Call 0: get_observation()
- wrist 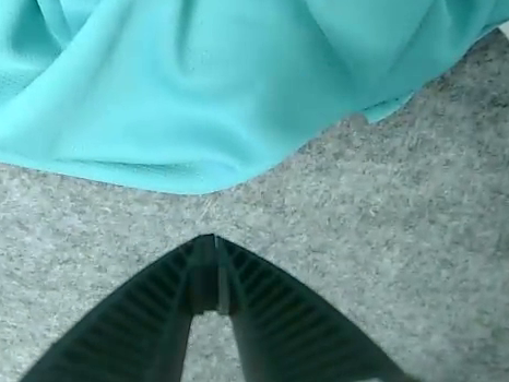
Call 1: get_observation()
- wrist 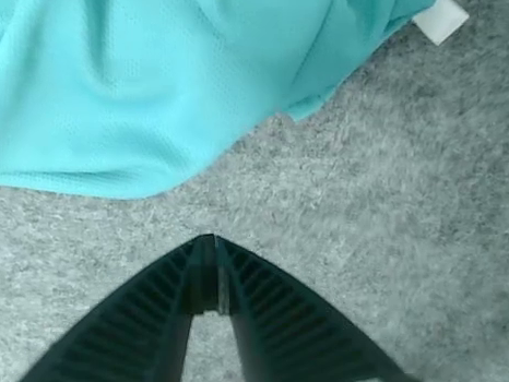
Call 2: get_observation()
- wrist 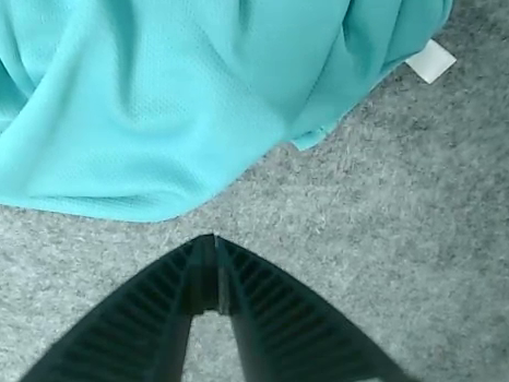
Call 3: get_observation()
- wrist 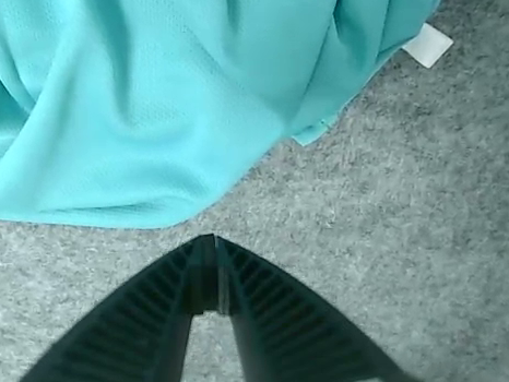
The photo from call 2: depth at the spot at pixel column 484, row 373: 10.0 inches
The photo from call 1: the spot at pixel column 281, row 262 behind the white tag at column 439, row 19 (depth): 2.3 inches
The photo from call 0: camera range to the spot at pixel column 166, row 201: 7.5 inches
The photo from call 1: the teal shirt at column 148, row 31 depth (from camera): 5.8 inches
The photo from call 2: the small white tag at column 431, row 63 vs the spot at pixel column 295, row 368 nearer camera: The spot at pixel column 295, row 368
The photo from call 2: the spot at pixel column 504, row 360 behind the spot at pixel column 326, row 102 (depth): 3.1 inches
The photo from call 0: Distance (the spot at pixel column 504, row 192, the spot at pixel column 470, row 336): 2.9 inches
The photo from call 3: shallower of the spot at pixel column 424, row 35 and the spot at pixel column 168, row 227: The spot at pixel column 424, row 35
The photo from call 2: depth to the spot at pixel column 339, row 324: 4.0 inches
